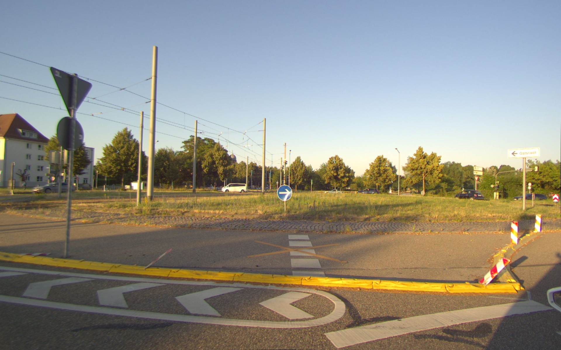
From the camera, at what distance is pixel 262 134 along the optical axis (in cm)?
3323

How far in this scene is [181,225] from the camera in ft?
27.5

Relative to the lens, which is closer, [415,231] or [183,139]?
[415,231]

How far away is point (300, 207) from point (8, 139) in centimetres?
8977

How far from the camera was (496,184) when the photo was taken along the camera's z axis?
205 ft

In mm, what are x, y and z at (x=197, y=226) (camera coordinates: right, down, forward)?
(-2480, 1379, 8344)

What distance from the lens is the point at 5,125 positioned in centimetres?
7135

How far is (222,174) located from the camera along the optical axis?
69.5 metres

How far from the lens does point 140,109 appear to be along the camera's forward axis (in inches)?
494

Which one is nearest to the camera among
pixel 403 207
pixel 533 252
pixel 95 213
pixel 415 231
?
pixel 533 252

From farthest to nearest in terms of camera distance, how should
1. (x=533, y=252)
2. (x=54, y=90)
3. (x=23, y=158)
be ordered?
1. (x=23, y=158)
2. (x=533, y=252)
3. (x=54, y=90)

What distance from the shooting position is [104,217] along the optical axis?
9.33 metres

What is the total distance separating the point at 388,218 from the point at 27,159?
3716 inches

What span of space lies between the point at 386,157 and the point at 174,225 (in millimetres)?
73513

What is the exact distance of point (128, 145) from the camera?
56.4 meters

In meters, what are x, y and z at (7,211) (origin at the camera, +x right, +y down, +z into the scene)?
(-10.57, 1.28, 11.06)

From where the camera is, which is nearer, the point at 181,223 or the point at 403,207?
the point at 181,223

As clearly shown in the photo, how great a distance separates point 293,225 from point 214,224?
2.32 metres

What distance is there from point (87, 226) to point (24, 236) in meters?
1.57

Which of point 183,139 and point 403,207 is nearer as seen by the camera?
point 403,207

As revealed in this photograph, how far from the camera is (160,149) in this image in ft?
234

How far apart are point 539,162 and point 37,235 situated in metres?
78.4

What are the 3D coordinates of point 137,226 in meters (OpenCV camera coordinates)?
(-4.12, 1.35, 8.19)
